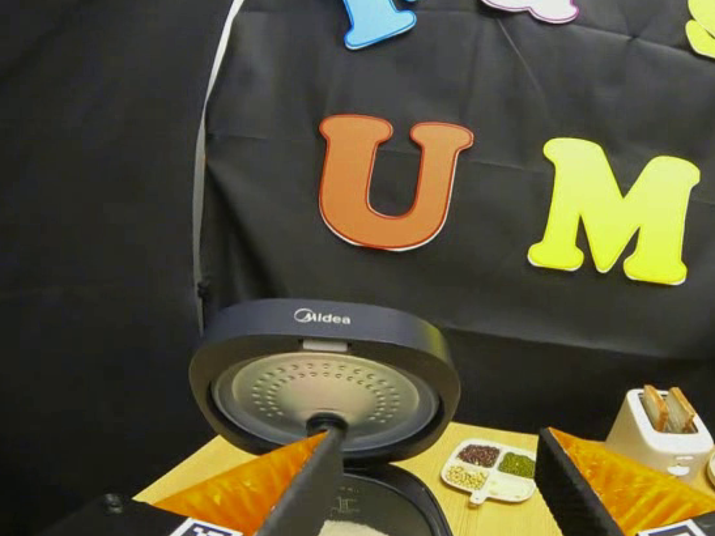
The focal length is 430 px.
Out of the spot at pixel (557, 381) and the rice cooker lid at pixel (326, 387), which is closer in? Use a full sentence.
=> The spot at pixel (557, 381) and the rice cooker lid at pixel (326, 387) differ in depth, and the closer of them is the rice cooker lid at pixel (326, 387).
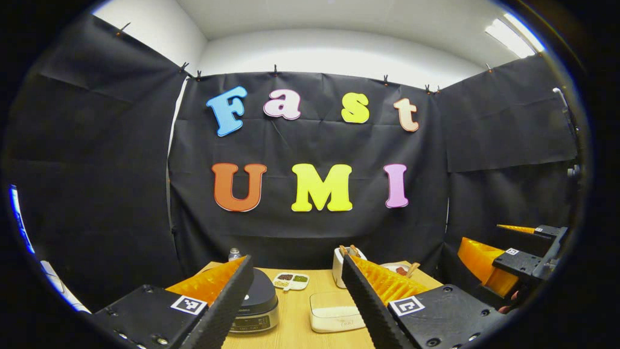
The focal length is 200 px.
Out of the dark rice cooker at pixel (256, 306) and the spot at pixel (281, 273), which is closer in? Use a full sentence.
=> The dark rice cooker at pixel (256, 306) and the spot at pixel (281, 273) differ in depth, and the closer of them is the dark rice cooker at pixel (256, 306).
